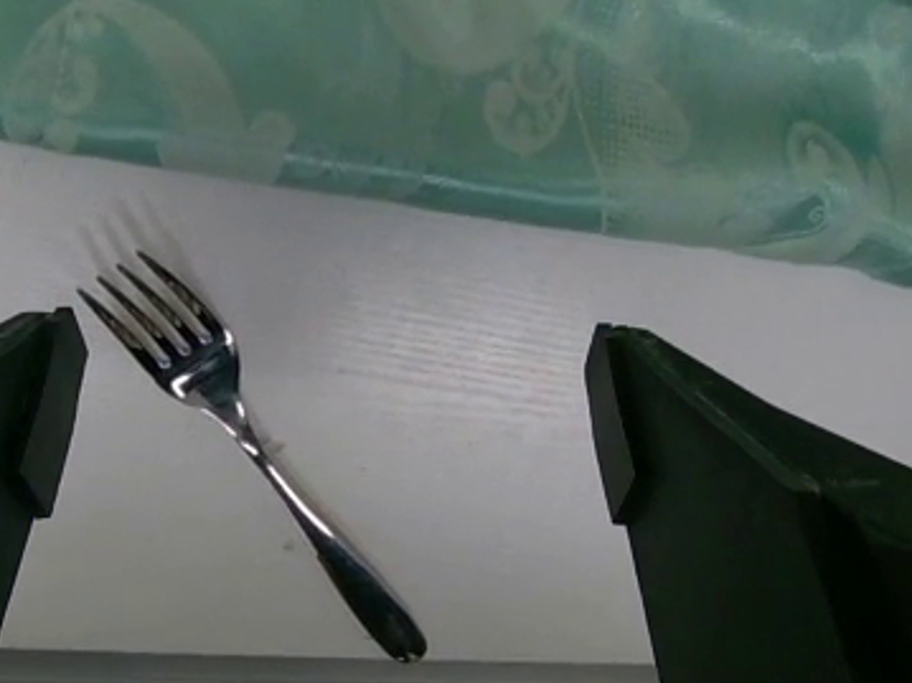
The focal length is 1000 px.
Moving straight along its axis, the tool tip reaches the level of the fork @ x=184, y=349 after 8 centimeters.
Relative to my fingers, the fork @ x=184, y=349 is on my left.
